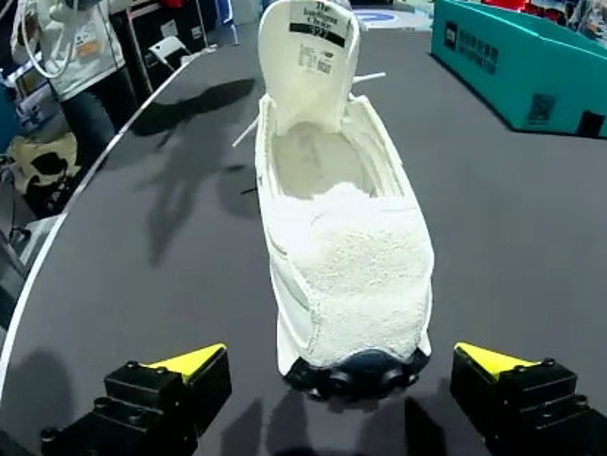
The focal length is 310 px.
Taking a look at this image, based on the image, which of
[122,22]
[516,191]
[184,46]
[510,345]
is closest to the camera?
[510,345]

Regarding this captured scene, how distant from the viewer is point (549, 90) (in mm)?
276

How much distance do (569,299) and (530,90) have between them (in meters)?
0.272

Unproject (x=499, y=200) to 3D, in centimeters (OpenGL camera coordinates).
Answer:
(18.1, 2.8, -24.9)

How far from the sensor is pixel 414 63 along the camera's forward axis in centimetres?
52.8

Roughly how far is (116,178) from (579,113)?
665mm

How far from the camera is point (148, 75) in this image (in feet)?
5.517

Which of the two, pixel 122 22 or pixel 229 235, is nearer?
pixel 229 235

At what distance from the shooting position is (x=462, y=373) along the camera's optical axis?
0.096 meters

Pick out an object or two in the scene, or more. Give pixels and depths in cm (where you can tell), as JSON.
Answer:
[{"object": "teal box", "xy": [540, 65], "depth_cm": 25.5}, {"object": "shoe", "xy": [343, 217]}]

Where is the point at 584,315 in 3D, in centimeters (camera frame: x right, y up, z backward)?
(20.9, -6.6, -15.5)

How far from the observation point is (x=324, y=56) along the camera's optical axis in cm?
16.1

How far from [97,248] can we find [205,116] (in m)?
0.266

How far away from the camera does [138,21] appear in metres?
1.486

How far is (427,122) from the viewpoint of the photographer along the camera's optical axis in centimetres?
35.7

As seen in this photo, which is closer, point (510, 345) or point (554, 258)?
point (510, 345)

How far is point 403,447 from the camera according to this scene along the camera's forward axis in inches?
5.27

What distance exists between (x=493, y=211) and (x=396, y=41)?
0.633 meters
